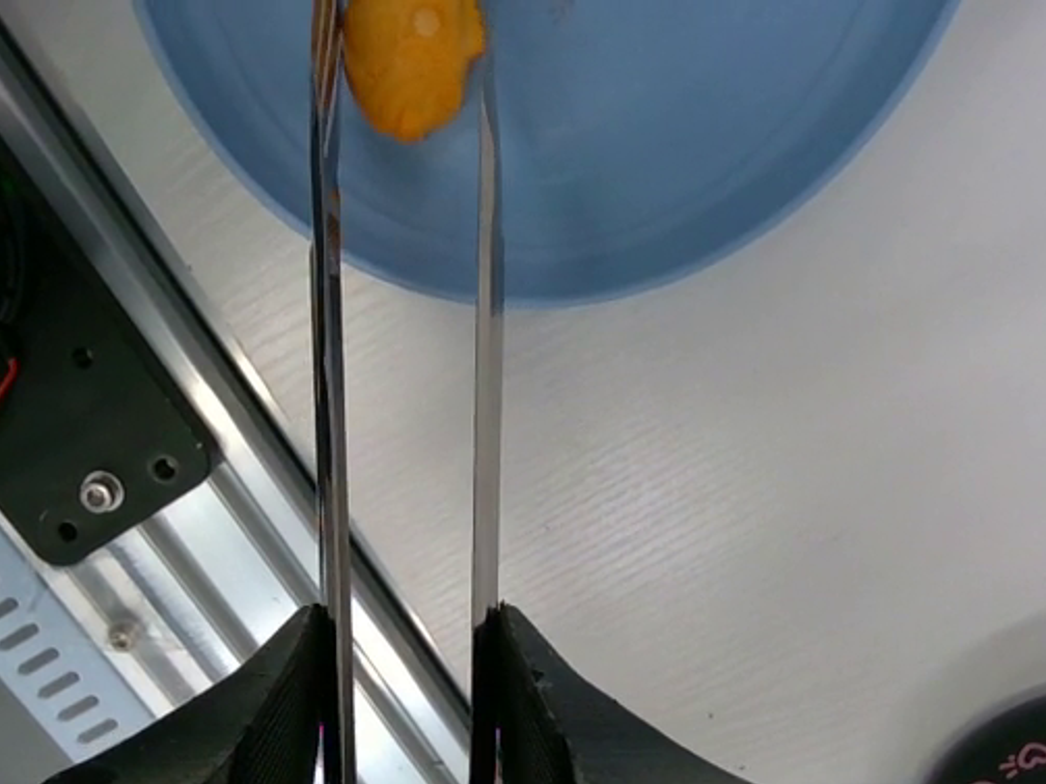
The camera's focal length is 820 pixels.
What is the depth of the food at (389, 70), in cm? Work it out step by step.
Real size: about 3.0 cm
Opposite edges: (345, 70), (468, 70)
Size in pixels = 468 - 345 = 123 px
Distance from the camera = focal length * real size / size in pixels = 820 * 3.0 / 123 = 20.0 cm
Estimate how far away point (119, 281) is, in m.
0.24
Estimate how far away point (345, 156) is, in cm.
21.8
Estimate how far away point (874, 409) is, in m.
0.24
